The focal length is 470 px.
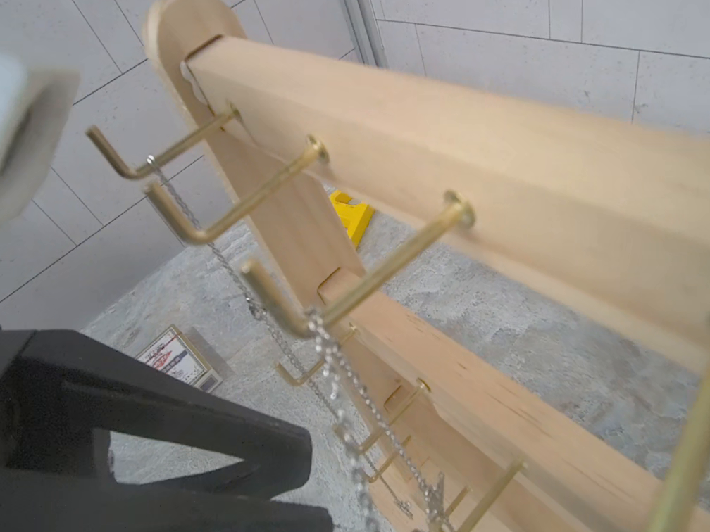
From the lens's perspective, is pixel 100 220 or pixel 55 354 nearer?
pixel 55 354

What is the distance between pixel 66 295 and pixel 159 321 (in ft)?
0.60

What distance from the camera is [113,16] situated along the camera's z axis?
1.862 feet

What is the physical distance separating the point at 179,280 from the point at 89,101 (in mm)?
216

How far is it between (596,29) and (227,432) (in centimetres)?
49.3

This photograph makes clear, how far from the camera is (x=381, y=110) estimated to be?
3.31 inches

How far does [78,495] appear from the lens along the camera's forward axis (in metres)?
0.09

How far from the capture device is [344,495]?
1.091 feet

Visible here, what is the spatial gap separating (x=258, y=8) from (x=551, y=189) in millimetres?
677

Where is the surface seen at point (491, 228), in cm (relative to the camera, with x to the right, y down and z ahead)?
(2.1, -0.5, 7.2)

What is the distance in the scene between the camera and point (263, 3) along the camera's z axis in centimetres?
64.7

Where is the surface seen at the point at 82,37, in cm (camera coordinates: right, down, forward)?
(-29.5, -23.2, 55.9)

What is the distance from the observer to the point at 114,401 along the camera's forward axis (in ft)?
0.42

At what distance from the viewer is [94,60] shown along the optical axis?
0.57 metres

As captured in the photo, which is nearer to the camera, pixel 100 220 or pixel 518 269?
pixel 518 269

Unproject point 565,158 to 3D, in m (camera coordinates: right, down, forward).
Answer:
(0.027, -0.013, 0.059)

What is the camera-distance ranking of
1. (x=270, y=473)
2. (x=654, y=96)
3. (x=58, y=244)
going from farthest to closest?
(x=58, y=244)
(x=654, y=96)
(x=270, y=473)

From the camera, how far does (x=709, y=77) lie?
1.300ft

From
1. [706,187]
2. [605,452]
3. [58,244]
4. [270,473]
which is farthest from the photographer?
[58,244]

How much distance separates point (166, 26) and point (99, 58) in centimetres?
52.4

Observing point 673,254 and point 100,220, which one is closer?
point 673,254

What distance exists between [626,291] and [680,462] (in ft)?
0.07

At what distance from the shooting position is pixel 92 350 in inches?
5.44
